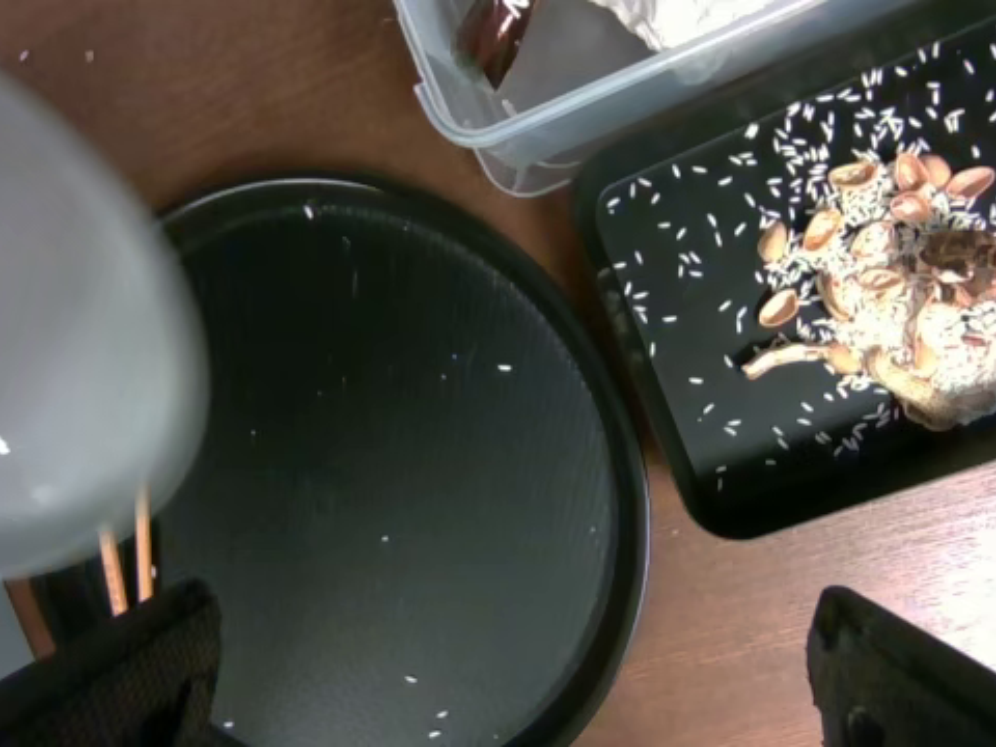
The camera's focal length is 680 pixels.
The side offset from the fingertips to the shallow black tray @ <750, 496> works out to 117mm right.
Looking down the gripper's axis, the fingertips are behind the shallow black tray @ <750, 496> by 206mm.
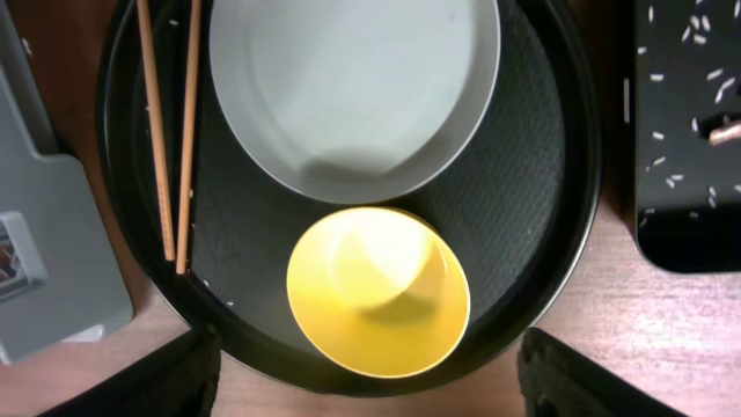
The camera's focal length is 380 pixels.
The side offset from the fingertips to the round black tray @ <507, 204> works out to 93mm right.
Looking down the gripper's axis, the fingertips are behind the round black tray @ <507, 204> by 158mm.
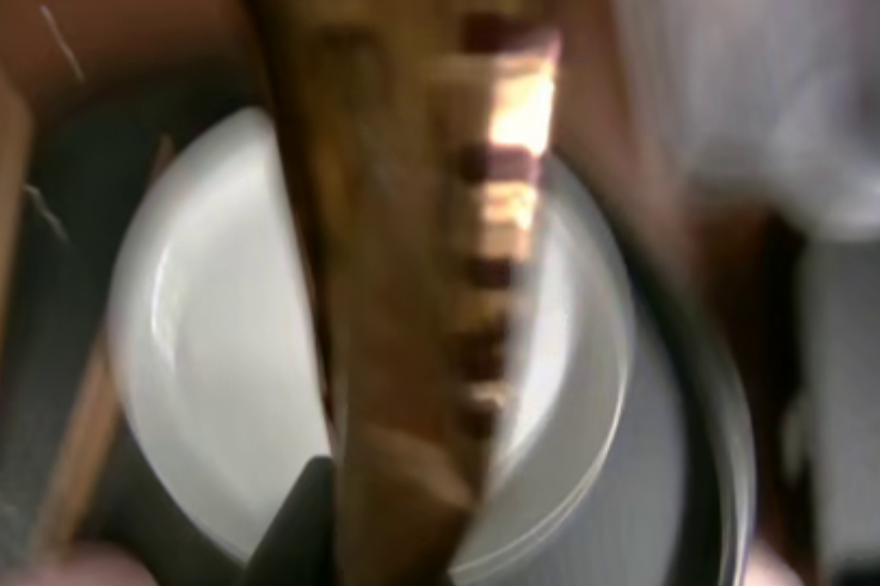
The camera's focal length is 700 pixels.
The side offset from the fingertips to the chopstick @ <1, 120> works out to 128mm left.
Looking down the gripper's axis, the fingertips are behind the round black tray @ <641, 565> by 124mm.
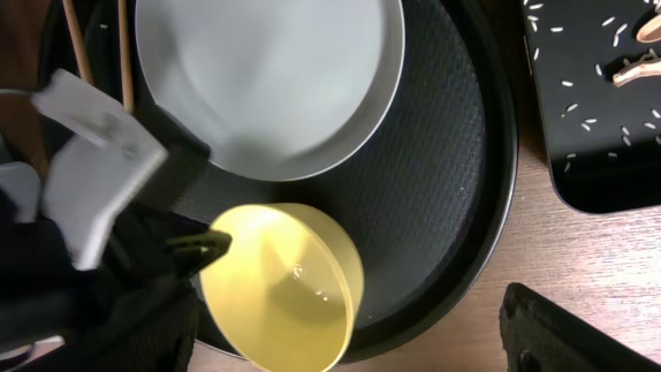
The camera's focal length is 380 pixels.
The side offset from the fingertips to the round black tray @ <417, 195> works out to 49mm right.
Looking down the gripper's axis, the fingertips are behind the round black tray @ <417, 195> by 162mm.
